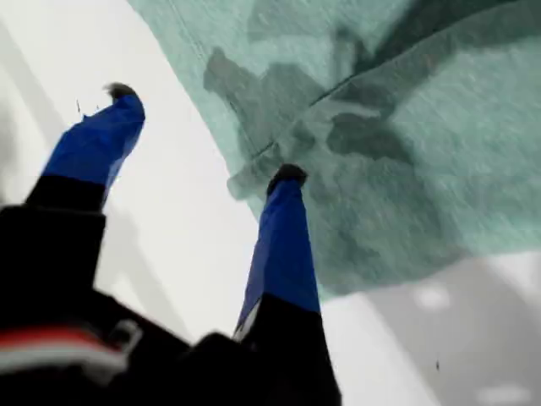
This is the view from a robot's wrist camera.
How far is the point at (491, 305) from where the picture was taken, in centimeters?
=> That's 14.8 cm.
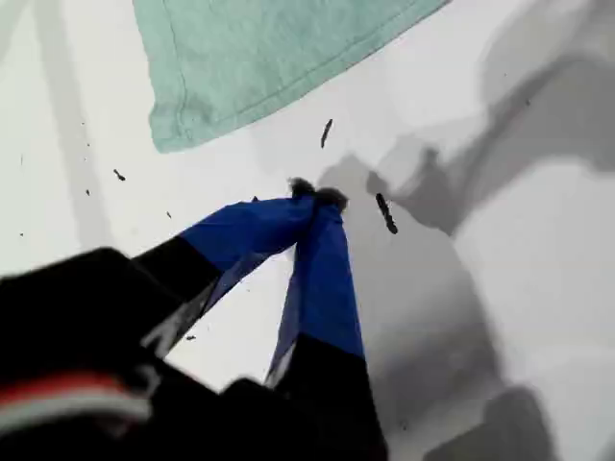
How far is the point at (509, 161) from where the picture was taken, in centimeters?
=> That's 14.8 cm.
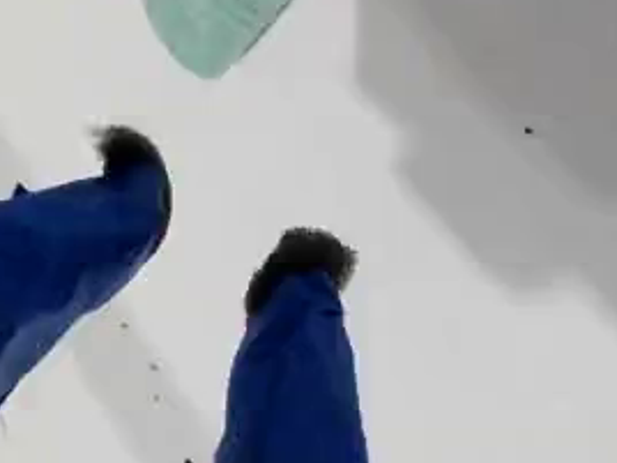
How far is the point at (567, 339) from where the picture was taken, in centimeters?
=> That's 20.7 cm.
